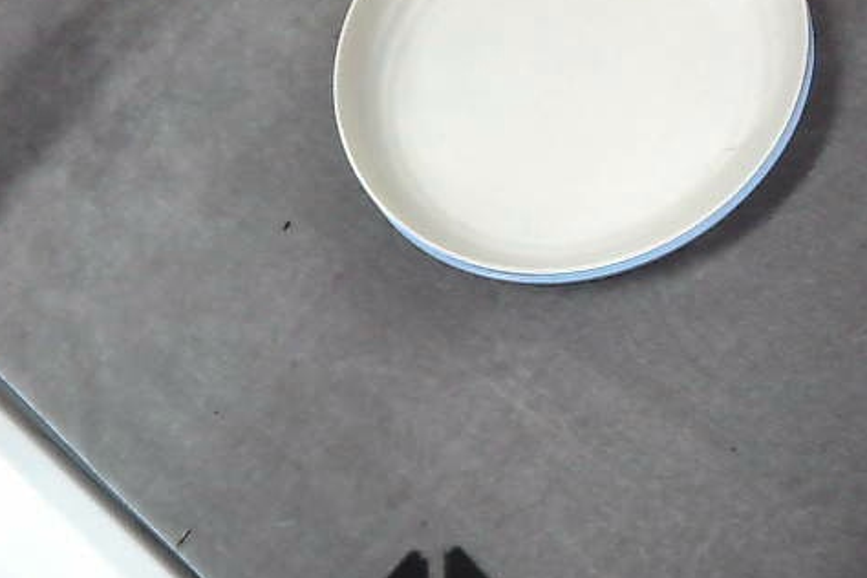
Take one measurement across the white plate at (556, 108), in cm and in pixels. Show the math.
Physical size ≈ 19.9 cm
Opposite edges: (337, 112), (800, 112)
Size in pixels = 800 − 337 = 463 px
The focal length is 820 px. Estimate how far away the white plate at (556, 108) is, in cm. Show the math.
Depth = focal length × physical size ÷ size in pixels = 820 × 19.9 ÷ 463 = 35.2 cm
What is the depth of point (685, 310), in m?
0.338
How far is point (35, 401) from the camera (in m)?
0.422
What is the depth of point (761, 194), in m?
0.343
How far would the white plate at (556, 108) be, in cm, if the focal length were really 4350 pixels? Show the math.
Depth = focal length × physical size ÷ size in pixels = 4350 × 19.9 ÷ 463 = 187.0 cm
